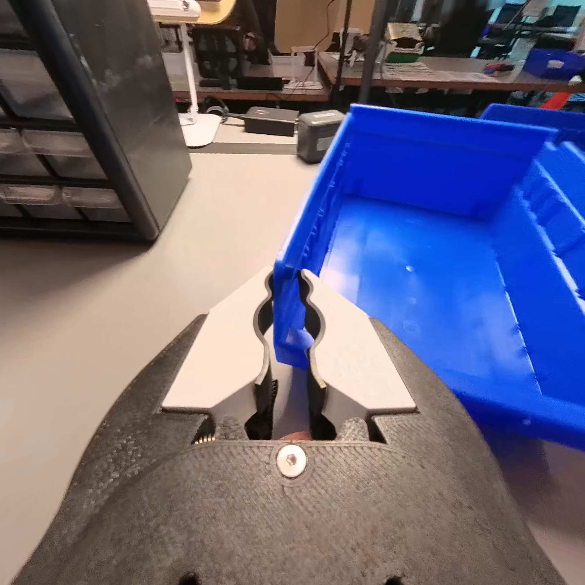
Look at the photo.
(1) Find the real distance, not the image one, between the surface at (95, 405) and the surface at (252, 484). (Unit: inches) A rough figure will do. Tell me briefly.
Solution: Straight-line distance, the surface at (95, 405) to the surface at (252, 484): 7 inches.
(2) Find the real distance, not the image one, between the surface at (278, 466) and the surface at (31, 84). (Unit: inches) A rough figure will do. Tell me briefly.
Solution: Straight-line distance, the surface at (278, 466) to the surface at (31, 84): 11 inches.
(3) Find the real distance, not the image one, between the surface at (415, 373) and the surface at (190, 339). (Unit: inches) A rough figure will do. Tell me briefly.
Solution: Straight-line distance, the surface at (415, 373) to the surface at (190, 339): 3 inches.
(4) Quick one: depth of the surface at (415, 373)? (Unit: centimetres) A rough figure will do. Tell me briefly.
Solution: The surface at (415, 373) has a depth from the camera of 7 centimetres.
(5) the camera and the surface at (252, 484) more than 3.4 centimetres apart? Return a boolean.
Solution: true
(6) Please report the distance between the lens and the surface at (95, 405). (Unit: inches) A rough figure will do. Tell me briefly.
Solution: The range from the camera to the surface at (95, 405) is 7 inches.
